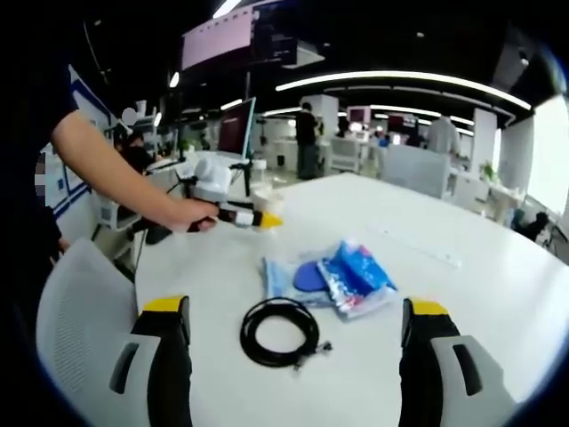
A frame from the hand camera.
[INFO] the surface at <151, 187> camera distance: 252 mm
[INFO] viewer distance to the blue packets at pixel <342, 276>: 309 mm
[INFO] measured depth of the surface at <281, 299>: 261 mm
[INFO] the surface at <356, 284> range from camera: 283 mm
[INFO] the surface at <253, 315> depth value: 248 mm
